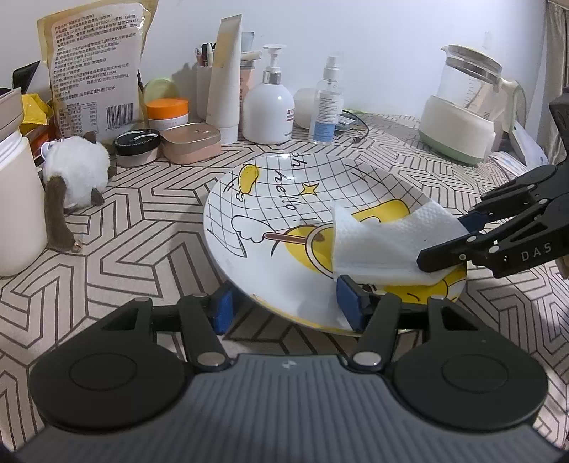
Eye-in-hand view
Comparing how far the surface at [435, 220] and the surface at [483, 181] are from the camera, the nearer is the surface at [435, 220].
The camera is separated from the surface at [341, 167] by 24.5cm.
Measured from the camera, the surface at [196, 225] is 21.5cm away.
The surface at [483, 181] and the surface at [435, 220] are 33.2cm apart.
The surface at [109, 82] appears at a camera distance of 24.5cm.
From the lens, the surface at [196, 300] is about 10.1cm away.
